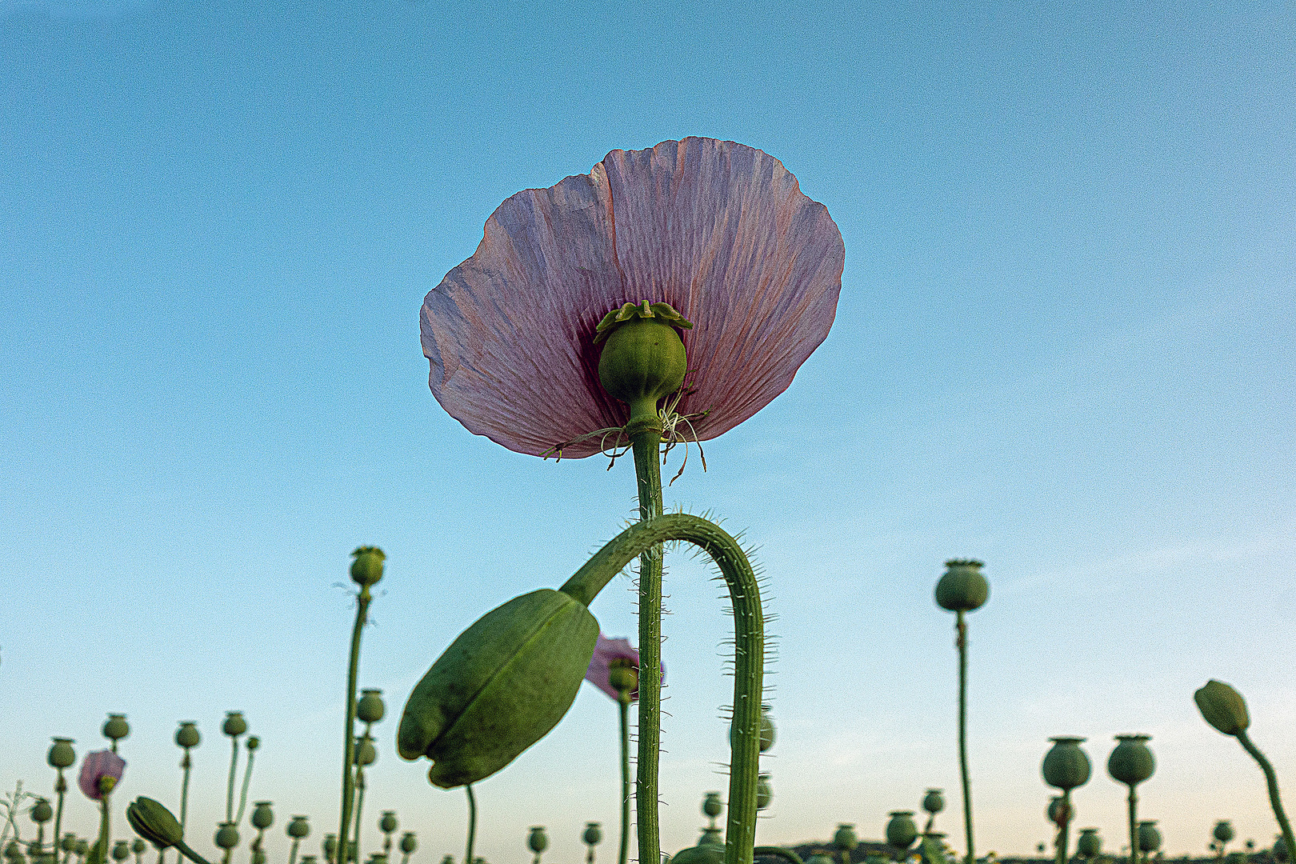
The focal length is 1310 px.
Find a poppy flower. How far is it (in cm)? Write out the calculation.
Position in the image: (638, 258)
Opposite edges: (428, 359), (836, 227)
Apparent span = √((836 - 428)² + (359 - 227)²) = 429 px
Real span ≈ 8.5 cm
Depth = focal length × real span / apparent span = 1310 × 8.5 / 429 = 26.0 cm
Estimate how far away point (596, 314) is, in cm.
25.6
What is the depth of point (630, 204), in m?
0.25
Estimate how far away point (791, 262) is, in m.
0.26
